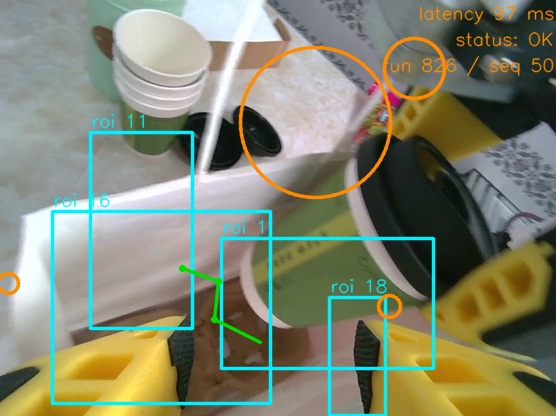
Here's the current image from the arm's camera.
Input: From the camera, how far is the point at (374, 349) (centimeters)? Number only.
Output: 8.0
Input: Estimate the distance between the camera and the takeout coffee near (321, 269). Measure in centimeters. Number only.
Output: 16.0
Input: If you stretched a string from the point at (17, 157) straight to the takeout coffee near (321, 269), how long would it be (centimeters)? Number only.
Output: 38.1
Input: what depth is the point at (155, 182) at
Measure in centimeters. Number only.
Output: 42.6
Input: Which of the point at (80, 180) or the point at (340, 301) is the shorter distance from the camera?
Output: point at (340, 301)
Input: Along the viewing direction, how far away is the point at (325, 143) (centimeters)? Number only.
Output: 58.3
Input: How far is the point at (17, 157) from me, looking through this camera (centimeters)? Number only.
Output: 37.3
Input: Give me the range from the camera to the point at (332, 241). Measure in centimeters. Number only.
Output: 15.3
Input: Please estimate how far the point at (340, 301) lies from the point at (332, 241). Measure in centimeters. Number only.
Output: 3.2
